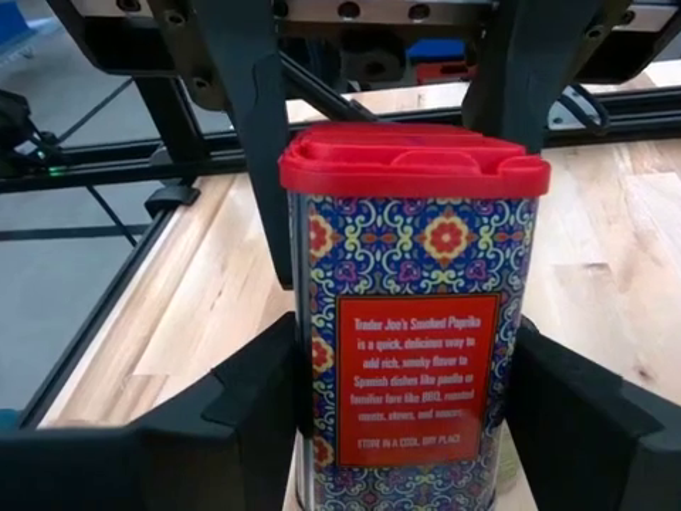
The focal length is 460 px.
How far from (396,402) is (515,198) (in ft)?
0.133

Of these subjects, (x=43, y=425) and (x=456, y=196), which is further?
(x=43, y=425)

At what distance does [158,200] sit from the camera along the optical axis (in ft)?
1.701

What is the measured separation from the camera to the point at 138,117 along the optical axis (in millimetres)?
2862

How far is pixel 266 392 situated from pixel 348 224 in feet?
0.094

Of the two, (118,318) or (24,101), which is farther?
(24,101)

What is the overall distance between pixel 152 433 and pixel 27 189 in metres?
0.697

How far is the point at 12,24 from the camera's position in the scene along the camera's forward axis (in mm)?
3747

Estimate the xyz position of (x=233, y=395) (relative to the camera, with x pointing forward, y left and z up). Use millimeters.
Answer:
(67, 16, -20)

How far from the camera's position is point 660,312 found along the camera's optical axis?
29.8cm

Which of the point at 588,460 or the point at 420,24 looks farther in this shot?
the point at 420,24

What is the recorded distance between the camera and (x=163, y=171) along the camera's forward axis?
21.83 inches

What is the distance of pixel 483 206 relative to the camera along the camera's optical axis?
0.071m

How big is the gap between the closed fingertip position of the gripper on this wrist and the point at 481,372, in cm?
3.0

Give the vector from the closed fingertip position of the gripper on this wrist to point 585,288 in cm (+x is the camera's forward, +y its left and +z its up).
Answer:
(21.6, -16.3, -0.5)

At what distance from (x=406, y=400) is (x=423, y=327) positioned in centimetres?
1.4

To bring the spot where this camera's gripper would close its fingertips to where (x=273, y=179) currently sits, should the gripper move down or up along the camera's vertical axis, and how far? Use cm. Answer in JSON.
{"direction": "up", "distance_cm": 3.6}

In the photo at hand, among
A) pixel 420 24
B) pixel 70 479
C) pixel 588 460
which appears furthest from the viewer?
pixel 420 24

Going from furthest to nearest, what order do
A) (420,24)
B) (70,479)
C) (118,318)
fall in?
1. (118,318)
2. (420,24)
3. (70,479)

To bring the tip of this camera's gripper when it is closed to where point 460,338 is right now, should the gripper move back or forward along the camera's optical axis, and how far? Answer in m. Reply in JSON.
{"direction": "back", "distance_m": 0.031}

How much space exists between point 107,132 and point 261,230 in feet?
9.070

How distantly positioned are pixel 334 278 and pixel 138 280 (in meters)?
0.401

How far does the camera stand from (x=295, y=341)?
0.090m

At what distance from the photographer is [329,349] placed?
7.9 centimetres

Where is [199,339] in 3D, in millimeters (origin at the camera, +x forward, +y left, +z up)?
(359, 109, -66)

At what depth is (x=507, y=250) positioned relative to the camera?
0.074 m

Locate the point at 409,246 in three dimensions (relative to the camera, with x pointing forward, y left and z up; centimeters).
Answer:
(7.2, -1.1, 0.1)
